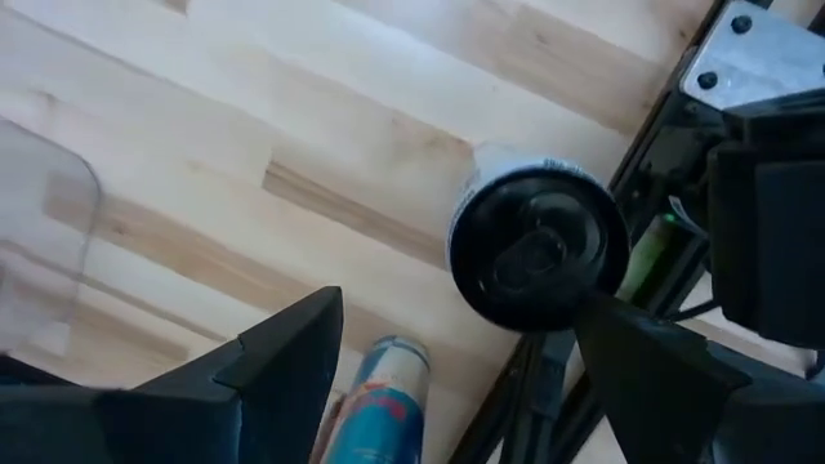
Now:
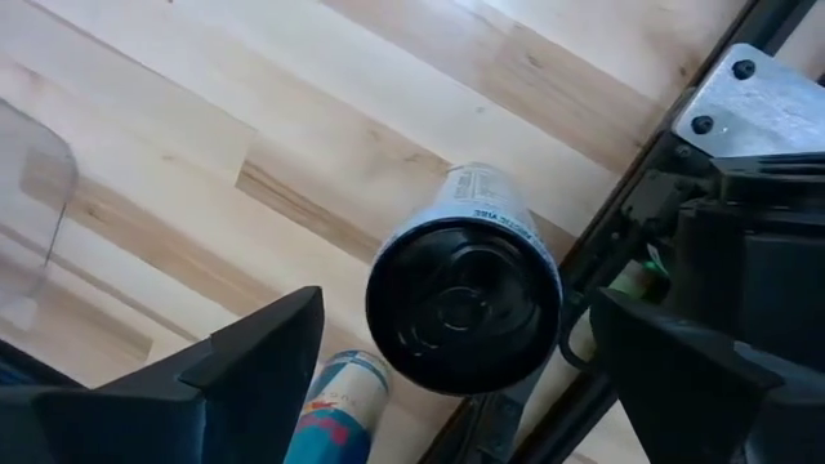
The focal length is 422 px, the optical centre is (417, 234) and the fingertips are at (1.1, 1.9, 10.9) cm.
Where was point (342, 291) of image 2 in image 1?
[375, 279]
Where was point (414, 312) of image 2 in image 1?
[495, 261]
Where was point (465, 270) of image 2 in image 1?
[541, 215]
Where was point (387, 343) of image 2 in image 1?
[471, 293]
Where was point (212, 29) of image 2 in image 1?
[225, 35]
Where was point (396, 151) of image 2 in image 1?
[417, 136]
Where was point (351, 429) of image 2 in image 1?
[407, 405]
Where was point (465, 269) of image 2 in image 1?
[540, 215]
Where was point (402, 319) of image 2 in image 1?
[484, 268]
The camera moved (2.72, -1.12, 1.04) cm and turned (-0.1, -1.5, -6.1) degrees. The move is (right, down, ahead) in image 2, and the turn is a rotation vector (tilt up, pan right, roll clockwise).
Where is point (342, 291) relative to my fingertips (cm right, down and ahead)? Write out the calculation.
In image 1: (375, 279)
Lens distortion: small
With the camera's turn undone = (375, 279) rotated by (0.1, 1.5, 6.1) degrees = (382, 274)
Parallax in x = 382 - 342 = 40 px
Pixels from centre = 382 - 417 = -35 px
Depth = (focal length · move right - pixels from centre · move ahead) / parallax = (422 · 2.72 - (-35) · 1.04) / 40 = (1147.84 - (-36.4)) / 40 = 1184.24 / 40 = 29.6 cm
Right of the camera = (x - centre x) · depth / focal length = (342 - 417) · 29.6 / 422 = -5.3 cm
Down from the camera = (y - centre y) · depth / focal length = (291 - 234) · 29.6 / 422 = 4.0 cm
Offset = (right, down, depth) - fingertips = (-5.3, 4.0, 29.6) - (1.1, 1.9, 10.9) = (-6.4, 2.1, 18.7) cm
Between the fingers? no
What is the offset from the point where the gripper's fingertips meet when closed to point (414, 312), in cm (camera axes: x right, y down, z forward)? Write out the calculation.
In image 1: (495, 261)
Lens distortion: small
With the camera's turn undone = (495, 261) rotated by (0.1, 1.5, 6.1) degrees = (503, 269)
Parallax in x = 503 - 414 = 89 px
Pixels from centre = 503 - 417 = 86 px
Depth = (focal length · move right - pixels from centre · move ahead) / parallax = (422 · 2.72 - 86 · 1.04) / 89 = (1147.84 - 89.44) / 89 = 1058.4 / 89 = 11.9 cm
Right of the camera = (x - centre x) · depth / focal length = (414 - 417) · 11.9 / 422 = -0.1 cm
Down from the camera = (y - centre y) · depth / focal length = (312 - 234) · 11.9 / 422 = 2.2 cm
Offset = (right, down, depth) - fingertips = (-0.1, 2.2, 11.9) - (1.1, 1.9, 10.9) = (-1.2, 0.3, 1.0) cm
Between the fingers? maybe
